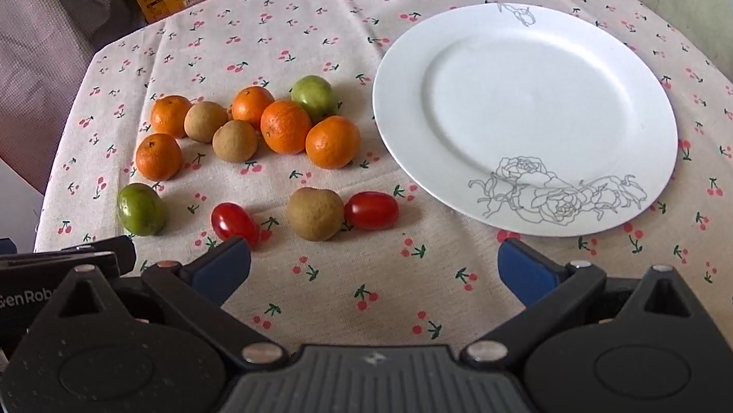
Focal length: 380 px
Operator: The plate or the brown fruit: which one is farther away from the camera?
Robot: the plate
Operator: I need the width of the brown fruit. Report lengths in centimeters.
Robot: 2.9 centimetres
